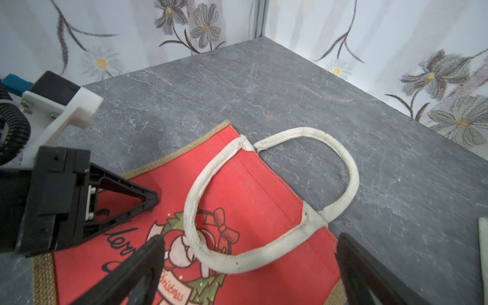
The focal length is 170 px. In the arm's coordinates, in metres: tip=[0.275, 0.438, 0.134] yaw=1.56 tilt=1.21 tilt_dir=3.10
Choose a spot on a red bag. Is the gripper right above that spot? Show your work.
Red bag: pixel (249, 207)
Where the gripper would land: (240, 279)
Error right in the image ≈ 0.009 m
Error up in the image ≈ 0.071 m
Image right, in the arm's axes = (cos(yaw), sin(yaw)) = (cos(1.56), sin(1.56)) = (0.011, 1.000)
Image up, in the arm's axes = (-sin(yaw), cos(yaw)) = (-1.000, 0.011)
Move = error right * image right + error up * image up = 0.009 * (0.011, 1.000) + 0.071 * (-1.000, 0.011) = (-0.071, 0.010) m
Target = tip + move = (0.275, 0.438) + (-0.071, 0.010) = (0.204, 0.448) m
Length of the move = sqrt((-0.071)^2 + 0.010^2) = 0.072 m
Lined up (within 0.02 m)? 0.072 >= 0.02, so no
